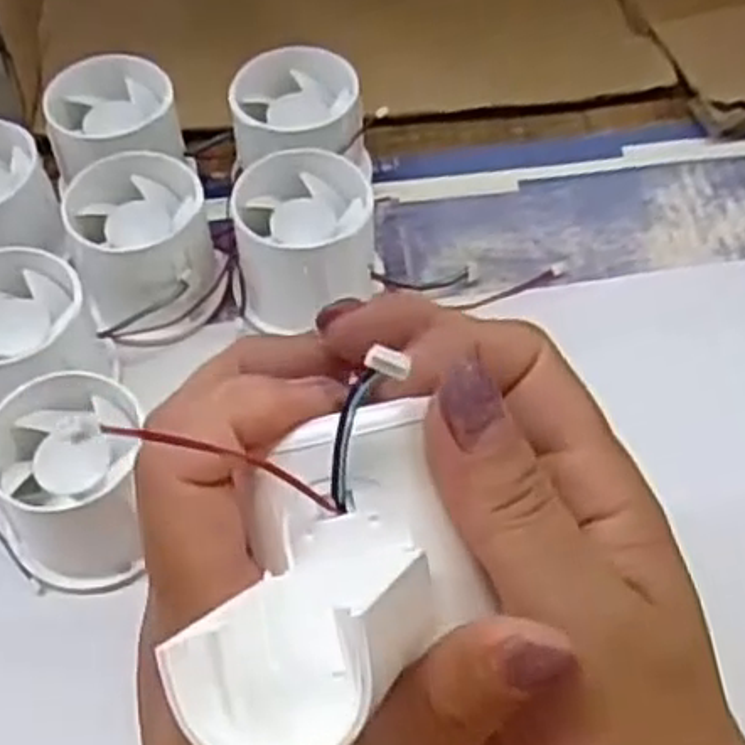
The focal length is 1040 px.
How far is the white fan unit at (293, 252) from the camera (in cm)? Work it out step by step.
Opposite edges: (299, 149), (299, 334)
Actual size ≈ 7.0 cm
Apparent size = 334 - 149 = 185 px
Depth = focal length · actual size / apparent size = 1040 · 7.0 / 185 = 39.4 cm
